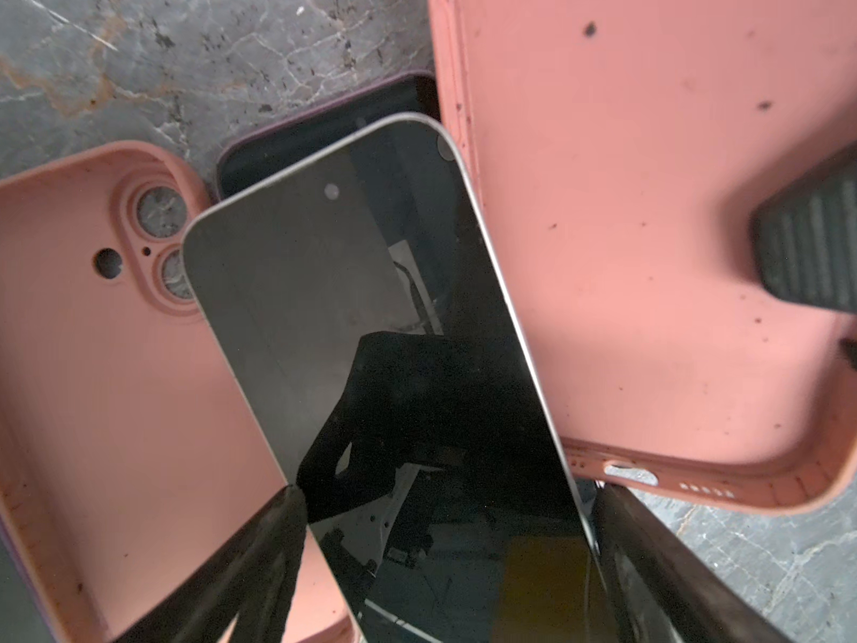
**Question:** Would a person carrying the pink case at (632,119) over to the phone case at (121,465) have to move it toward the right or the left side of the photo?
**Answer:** left

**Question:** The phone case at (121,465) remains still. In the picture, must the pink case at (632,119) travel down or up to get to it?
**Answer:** down

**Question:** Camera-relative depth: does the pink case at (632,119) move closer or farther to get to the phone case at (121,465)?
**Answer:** farther

